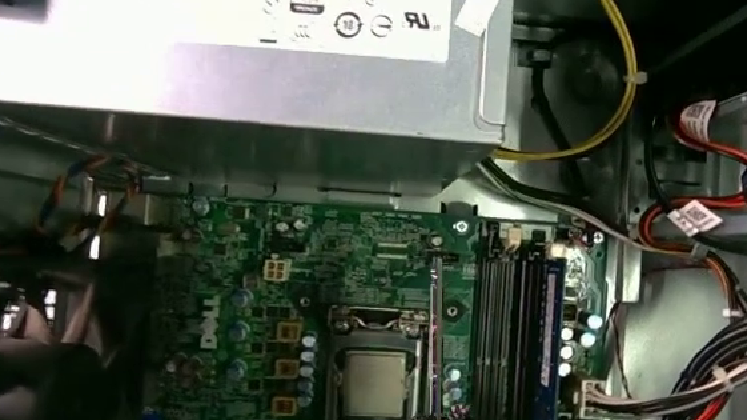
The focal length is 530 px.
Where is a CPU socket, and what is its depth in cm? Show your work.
Position in the image: (374, 364)
Edges: (330, 383), (419, 388)
Size in the image = √((419 − 330)² + (388 − 383)²) = 89 px
True size ≈ 4.4 cm
Depth = focal length × true size ÷ size in the image = 530 × 4.4 ÷ 89 = 26.2 cm
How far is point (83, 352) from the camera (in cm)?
17.0
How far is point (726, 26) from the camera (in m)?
0.221
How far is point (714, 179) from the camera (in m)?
0.288
